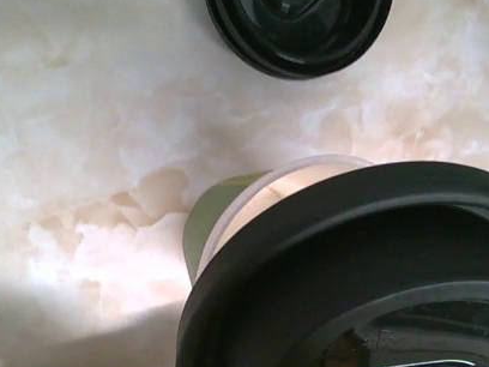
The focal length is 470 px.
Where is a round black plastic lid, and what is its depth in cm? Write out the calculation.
Location: (300, 16)
Edge pixels: (212, 17), (386, 17)
Size in pixels = 386 - 212 = 174 px
Physical size ~ 8.4 cm
Depth = focal length * physical size / size in pixels = 470 * 8.4 / 174 = 22.7 cm
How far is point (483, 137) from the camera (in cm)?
29.7
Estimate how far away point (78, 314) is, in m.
0.243
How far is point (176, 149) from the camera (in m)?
0.242
